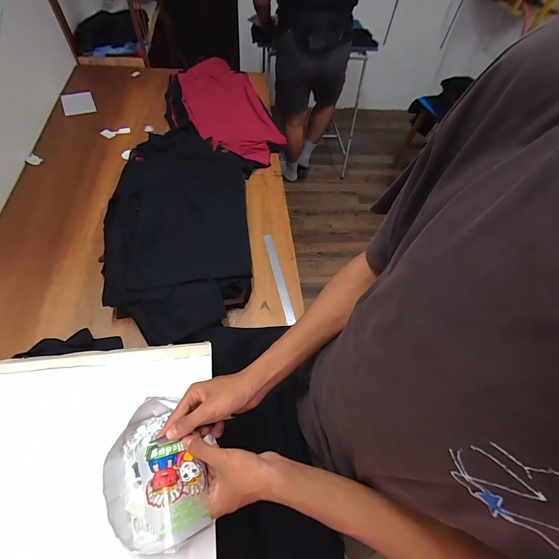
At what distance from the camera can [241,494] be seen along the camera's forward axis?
0.351 m

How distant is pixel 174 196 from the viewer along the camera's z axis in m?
0.861

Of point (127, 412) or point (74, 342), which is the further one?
point (74, 342)

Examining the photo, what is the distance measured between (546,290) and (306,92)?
2.057m

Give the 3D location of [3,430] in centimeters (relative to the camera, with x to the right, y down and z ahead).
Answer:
(-45.1, 24.7, 48.2)

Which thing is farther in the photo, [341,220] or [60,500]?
[341,220]

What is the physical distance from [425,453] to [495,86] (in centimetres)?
30.4

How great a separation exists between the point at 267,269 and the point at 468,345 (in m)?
0.694

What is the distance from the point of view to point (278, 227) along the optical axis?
3.233ft

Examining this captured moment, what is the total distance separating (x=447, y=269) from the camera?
236 millimetres

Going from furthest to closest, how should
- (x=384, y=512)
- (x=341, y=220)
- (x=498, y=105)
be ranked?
1. (x=341, y=220)
2. (x=384, y=512)
3. (x=498, y=105)

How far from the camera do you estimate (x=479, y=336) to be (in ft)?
0.685

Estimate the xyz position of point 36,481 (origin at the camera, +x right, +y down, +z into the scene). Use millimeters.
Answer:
(-380, 316, 461)

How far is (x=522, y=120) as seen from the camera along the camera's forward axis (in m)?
0.221

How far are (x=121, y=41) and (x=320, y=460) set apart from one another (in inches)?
69.24

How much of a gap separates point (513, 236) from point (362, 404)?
0.693 ft

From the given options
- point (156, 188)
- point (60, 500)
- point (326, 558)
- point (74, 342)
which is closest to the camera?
point (60, 500)

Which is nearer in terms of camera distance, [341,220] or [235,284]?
[235,284]

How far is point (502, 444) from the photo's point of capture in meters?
0.190

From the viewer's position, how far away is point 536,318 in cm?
18.1

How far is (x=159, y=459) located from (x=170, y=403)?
0.126 m

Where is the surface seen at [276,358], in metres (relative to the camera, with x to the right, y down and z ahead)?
(-0.005, 0.116, 0.432)

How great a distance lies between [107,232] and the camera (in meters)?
0.812
